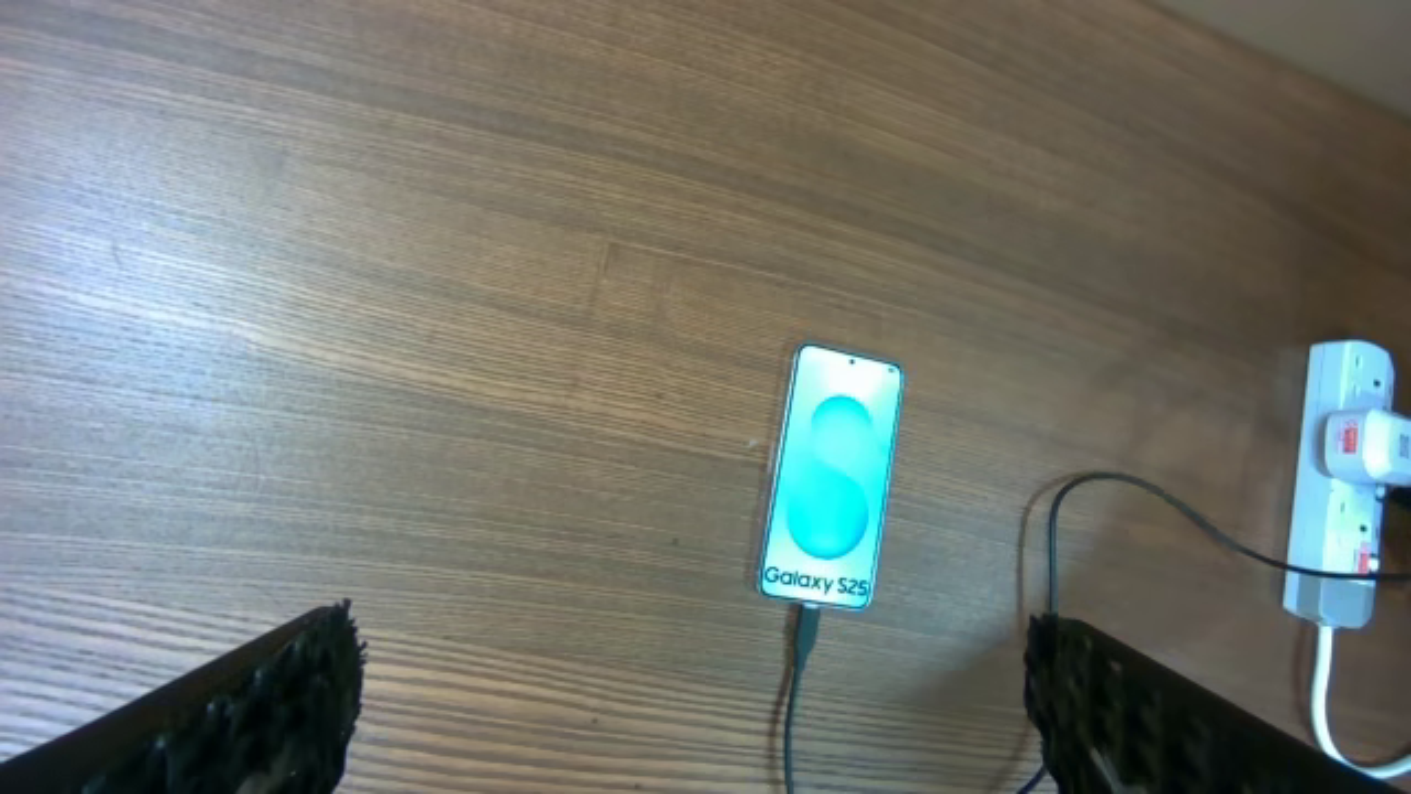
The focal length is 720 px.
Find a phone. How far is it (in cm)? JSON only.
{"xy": [834, 451], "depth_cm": 41.7}
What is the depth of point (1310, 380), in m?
0.54
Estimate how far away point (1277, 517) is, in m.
0.52
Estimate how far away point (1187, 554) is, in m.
0.49
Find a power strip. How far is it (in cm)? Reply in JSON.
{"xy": [1334, 528], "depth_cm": 50.5}
